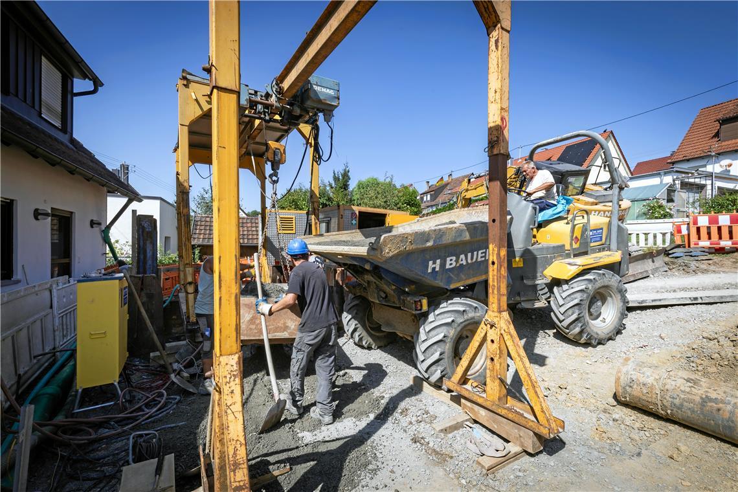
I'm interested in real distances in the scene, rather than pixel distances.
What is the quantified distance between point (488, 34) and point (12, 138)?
19.1ft

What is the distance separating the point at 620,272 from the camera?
6273mm

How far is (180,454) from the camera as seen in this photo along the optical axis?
307 centimetres

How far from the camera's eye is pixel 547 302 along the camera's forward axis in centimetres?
560

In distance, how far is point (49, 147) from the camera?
545 centimetres

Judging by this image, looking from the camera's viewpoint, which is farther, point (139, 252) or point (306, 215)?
point (306, 215)

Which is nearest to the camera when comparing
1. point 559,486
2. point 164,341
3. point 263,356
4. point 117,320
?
point 559,486

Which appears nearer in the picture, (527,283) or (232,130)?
(232,130)

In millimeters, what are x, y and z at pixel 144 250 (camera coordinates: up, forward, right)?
(-80, 6801, -4290)

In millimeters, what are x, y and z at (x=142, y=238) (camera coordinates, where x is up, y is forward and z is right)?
(143, 6828, -4344)

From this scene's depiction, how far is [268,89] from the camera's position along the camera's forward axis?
4133 millimetres

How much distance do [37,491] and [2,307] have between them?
200 centimetres

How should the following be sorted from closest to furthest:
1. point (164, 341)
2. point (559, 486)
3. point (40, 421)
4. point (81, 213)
point (559, 486), point (40, 421), point (164, 341), point (81, 213)

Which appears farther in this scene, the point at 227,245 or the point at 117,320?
the point at 117,320

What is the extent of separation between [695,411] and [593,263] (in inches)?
101

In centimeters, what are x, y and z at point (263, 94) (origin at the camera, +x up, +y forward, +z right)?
(193, 452, -134)

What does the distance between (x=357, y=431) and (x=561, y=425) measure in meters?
1.76

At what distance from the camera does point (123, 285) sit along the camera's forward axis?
4621 millimetres

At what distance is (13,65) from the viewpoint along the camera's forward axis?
5930mm

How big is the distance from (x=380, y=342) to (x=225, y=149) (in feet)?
13.6

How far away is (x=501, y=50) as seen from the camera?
291 centimetres

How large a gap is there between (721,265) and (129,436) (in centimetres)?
1257

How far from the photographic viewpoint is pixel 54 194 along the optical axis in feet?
20.9
